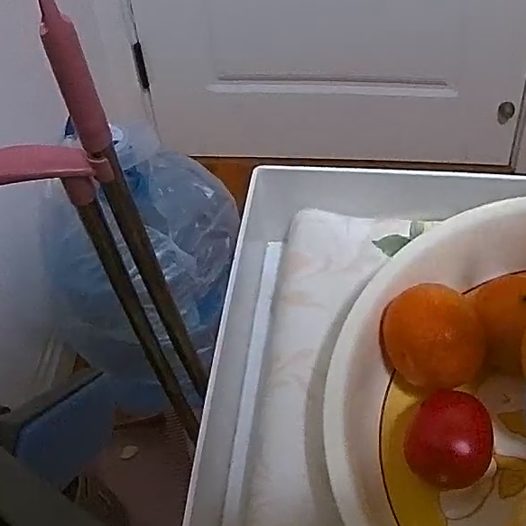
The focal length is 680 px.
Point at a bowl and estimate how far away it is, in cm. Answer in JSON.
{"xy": [392, 514], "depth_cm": 20.5}
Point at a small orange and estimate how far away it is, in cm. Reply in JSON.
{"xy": [431, 336], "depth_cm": 22.0}
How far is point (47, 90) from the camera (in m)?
1.025
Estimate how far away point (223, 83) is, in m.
1.307
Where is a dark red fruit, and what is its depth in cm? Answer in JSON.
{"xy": [452, 433], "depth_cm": 20.5}
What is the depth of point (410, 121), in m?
1.345
